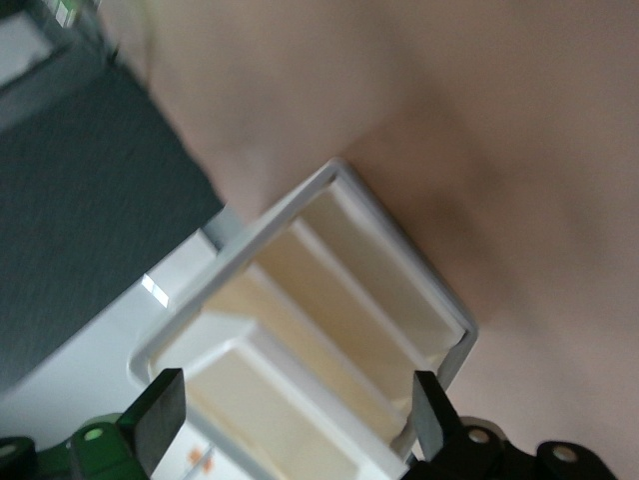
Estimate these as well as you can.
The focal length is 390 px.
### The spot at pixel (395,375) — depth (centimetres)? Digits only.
47.6

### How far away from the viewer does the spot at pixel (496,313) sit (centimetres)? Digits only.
43.4

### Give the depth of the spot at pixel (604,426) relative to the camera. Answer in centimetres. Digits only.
44.6

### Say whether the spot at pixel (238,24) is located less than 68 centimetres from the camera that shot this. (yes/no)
yes

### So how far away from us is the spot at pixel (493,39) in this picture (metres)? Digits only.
0.236

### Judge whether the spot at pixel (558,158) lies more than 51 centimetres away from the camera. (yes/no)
no

